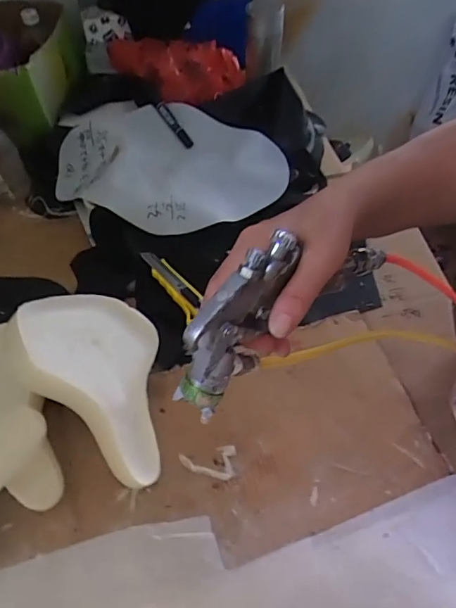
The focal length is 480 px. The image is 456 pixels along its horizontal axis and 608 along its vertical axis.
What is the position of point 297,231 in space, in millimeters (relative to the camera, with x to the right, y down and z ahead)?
(46, -48, 320)

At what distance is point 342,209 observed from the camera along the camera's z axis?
1.090 ft

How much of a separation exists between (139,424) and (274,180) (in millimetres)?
462

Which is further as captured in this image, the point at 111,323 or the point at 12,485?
the point at 111,323

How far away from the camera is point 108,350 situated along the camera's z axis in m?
0.61

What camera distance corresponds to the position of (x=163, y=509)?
56.6cm

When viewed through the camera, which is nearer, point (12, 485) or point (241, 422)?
point (12, 485)

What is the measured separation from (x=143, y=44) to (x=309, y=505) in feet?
2.65

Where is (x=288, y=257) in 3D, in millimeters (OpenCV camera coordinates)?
(40, -30, 317)

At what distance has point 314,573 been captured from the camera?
20.92 inches

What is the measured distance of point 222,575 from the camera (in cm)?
52.8

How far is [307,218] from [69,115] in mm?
709

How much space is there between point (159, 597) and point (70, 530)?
0.13m

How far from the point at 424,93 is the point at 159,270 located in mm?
1226

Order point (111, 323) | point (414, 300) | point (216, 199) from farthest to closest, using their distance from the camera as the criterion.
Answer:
1. point (216, 199)
2. point (414, 300)
3. point (111, 323)

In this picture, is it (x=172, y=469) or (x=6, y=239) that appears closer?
(x=172, y=469)

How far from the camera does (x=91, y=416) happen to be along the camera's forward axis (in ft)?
1.85

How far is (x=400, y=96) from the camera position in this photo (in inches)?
59.95

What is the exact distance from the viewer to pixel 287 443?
598mm

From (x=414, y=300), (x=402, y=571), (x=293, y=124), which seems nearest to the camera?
(x=402, y=571)

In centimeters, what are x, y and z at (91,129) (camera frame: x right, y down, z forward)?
(-23.7, -30.5, 83.6)

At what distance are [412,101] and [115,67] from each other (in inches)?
41.82

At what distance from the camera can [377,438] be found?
0.60 m
